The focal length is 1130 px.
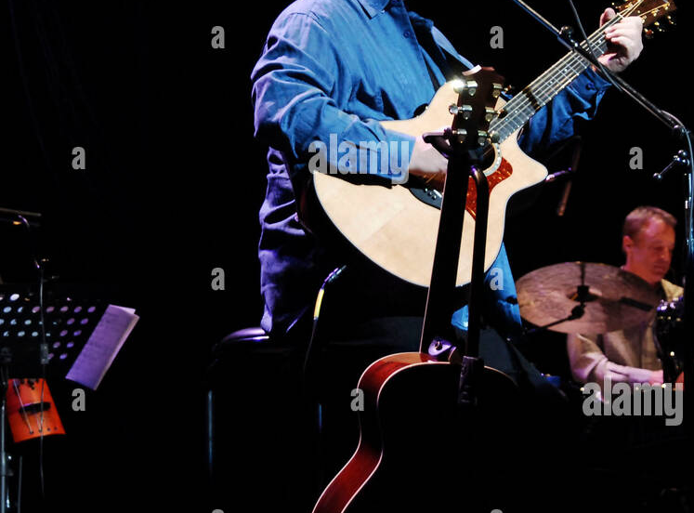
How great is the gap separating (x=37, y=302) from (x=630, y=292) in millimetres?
2944

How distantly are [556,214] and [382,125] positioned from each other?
215 cm

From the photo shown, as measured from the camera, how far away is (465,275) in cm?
282

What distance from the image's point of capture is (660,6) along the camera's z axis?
336 centimetres

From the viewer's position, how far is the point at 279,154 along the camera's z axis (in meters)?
3.06

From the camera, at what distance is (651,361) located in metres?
5.88

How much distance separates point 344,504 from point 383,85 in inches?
45.2

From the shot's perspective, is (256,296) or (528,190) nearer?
(528,190)

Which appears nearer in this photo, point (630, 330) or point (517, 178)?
point (517, 178)

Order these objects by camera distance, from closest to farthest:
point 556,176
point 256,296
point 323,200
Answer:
point 323,200
point 556,176
point 256,296

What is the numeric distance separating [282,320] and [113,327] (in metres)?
1.07

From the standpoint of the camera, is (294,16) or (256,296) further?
(256,296)

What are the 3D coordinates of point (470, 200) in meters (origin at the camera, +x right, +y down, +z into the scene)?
(0.32, -0.15, 2.92)

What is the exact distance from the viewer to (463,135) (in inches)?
98.1

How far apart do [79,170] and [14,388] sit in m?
1.04

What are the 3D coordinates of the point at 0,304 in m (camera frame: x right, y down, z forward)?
(-1.09, 0.15, 3.58)

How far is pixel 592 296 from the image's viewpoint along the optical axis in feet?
17.5

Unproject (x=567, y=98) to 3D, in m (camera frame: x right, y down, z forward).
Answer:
(0.64, -0.46, 3.28)

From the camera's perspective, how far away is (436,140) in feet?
8.38

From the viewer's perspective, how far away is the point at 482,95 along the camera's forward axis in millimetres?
2496

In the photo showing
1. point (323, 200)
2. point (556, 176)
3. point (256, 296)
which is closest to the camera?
point (323, 200)

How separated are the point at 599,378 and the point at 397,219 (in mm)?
2916

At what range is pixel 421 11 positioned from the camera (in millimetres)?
5283
